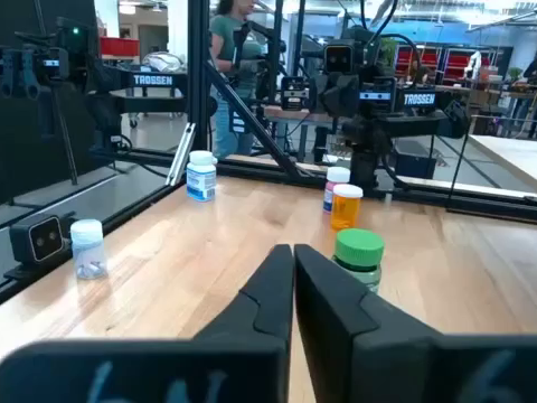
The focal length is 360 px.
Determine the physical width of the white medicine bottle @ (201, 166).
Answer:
52 millimetres
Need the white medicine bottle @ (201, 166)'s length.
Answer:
90 millimetres
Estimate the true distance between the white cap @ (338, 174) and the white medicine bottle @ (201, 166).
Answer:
240 millimetres
